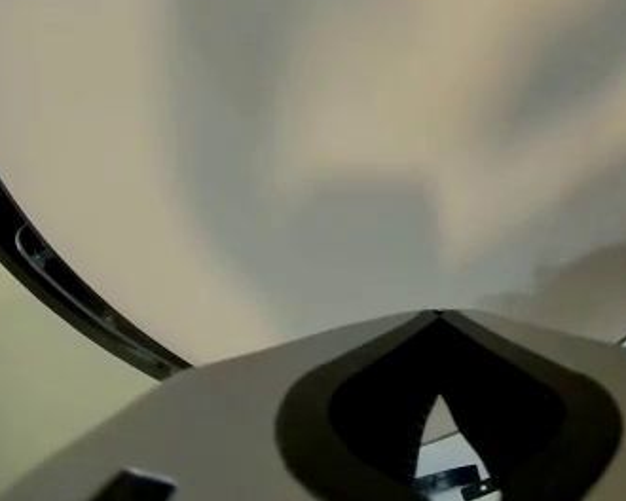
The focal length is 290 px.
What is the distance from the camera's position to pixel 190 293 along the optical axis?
0.22 metres

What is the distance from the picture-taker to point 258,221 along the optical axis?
16.8 cm

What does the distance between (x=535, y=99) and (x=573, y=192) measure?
5.8 centimetres

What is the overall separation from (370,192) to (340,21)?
81 mm

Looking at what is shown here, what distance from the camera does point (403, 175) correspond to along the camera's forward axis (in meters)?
0.13

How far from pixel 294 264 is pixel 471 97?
0.13 metres

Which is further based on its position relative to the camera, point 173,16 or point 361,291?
point 361,291

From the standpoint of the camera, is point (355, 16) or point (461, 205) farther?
point (461, 205)

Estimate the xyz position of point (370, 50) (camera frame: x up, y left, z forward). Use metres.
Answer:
(0.083, -0.019, 0.100)

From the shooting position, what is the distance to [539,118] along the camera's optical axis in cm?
9.3

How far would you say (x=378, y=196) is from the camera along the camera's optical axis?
0.456ft

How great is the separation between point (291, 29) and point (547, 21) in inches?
4.52

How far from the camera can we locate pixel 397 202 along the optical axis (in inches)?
5.43

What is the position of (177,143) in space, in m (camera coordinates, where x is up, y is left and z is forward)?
(0.053, 0.076, 0.153)

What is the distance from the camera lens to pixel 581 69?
7.2cm

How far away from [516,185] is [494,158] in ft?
0.07

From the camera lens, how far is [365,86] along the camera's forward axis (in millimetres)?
110

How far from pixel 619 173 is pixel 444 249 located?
0.360 feet

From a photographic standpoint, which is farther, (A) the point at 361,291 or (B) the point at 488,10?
(A) the point at 361,291

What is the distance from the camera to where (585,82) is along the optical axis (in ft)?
0.24

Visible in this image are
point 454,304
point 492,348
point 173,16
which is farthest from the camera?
point 454,304

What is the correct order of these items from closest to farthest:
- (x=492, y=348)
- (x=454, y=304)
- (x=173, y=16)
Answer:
(x=492, y=348), (x=173, y=16), (x=454, y=304)

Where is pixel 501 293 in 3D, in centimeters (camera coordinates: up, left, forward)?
(-3.2, -11.3, 15.4)
